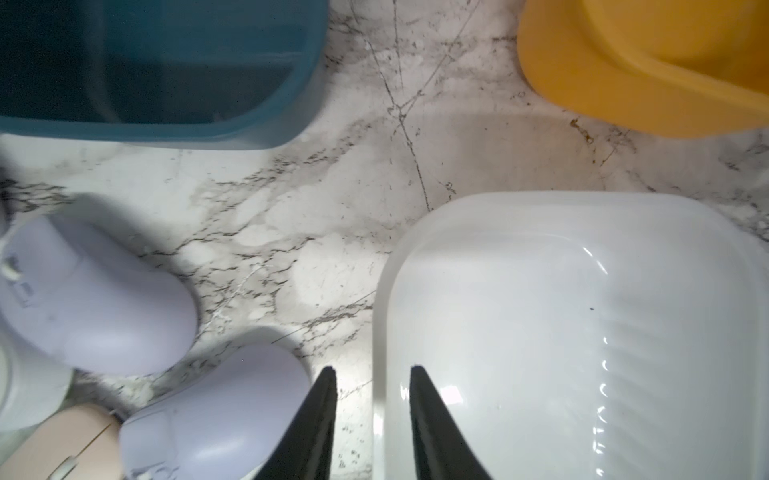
To shove the white oval wireless mouse at (105, 312) toward the middle of the image, which side of it do you press on, right or left?
Left
If only the left half of the picture were kept, would the white oval wireless mouse at (105, 312) be cropped out?
No
